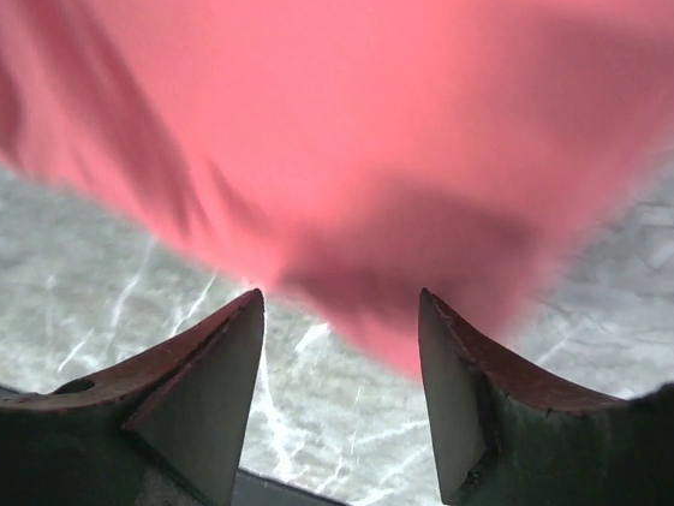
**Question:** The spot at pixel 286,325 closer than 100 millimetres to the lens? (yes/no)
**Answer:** No

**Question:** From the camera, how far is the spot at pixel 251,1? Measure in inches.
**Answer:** 5.6

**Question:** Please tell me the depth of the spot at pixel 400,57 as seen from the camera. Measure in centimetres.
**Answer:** 14.0

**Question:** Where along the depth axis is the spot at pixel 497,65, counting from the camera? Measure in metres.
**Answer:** 0.134

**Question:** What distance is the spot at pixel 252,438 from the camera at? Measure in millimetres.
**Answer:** 256

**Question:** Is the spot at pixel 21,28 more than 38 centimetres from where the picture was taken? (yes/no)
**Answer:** No

